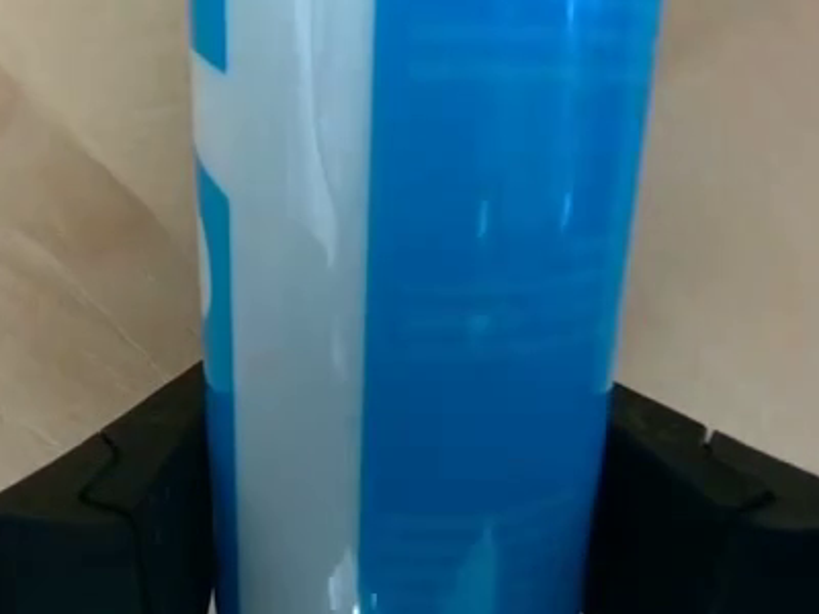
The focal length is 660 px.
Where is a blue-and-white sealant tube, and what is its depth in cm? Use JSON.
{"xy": [435, 258], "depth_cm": 6.3}
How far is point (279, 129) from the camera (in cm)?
6.2
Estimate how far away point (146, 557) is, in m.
0.063
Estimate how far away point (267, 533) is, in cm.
7.1
